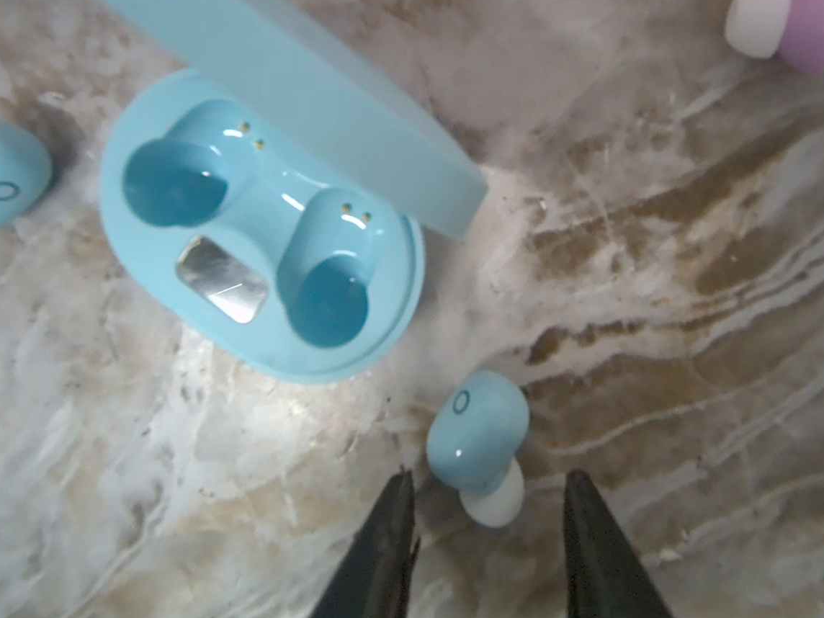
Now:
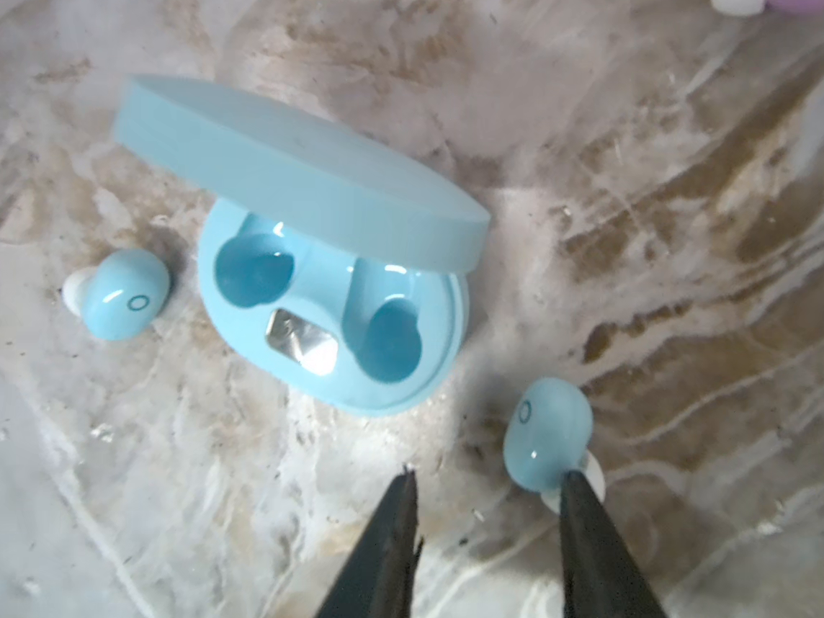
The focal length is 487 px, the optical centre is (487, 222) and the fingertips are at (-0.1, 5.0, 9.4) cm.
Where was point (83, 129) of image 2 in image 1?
out of view
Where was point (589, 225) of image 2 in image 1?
[562, 223]
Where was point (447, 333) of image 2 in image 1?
[400, 304]
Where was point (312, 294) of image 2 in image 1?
[247, 228]
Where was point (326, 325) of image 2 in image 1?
[257, 268]
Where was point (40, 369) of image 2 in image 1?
out of view
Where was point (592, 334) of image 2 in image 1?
[542, 335]
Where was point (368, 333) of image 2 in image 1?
[303, 287]
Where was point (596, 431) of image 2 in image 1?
[528, 435]
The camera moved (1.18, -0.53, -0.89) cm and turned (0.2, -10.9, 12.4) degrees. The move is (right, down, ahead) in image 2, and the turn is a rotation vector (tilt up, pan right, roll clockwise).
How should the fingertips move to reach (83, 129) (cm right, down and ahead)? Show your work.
Same point in image 1: out of view, so can't triangulate
Depth by eye ≈ 12.7 cm
Right of the camera = (x - centre x) × depth / focal length = (83 - 487) × 12.7 / 487 = -10.5 cm
Down from the camera = (y - centre y) × depth / focal length = (129 - 222) × 12.7 / 487 = -2.4 cm
From the fingertips = (right, down, depth) - fingertips = (-10.5, -2.4, 12.7) - (-0.1, 5.0, 9.4) = (-10.4, -7.4, 3.3) cm
Would closing now pinch that exact spot? no
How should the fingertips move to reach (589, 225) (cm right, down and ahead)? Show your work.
Same point in image 1: (562, 223)
Lens distortion: small
Without the rotation = (562, 223) rotated by (-0.2, 10.9, -12.4) degrees = (659, 198)
Parallax in x = 659 - 589 = 70 px
Pixels from centre = 659 - 487 = 172 px
Depth = (focal length × move right - pixels from centre × move ahead) / parallax = (487 × 1.18 - 172 × (-0.89)) / 70 = (574.66 - (-153.08)) / 70 = 727.74 / 70 = 10.4 cm
Right of the camera = (x - centre x) × depth / focal length = (589 - 487) × 10.4 / 487 = 2.2 cm
Down from the camera = (y - centre y) × depth / focal length = (225 - 222) × 10.4 / 487 = 0.1 cm
From the fingertips = (right, down, depth) - fingertips = (2.2, 0.1, 10.4) - (-0.1, 5.0, 9.4) = (2.3, -4.9, 1.0) cm
Would closing now pinch that exact spot? no
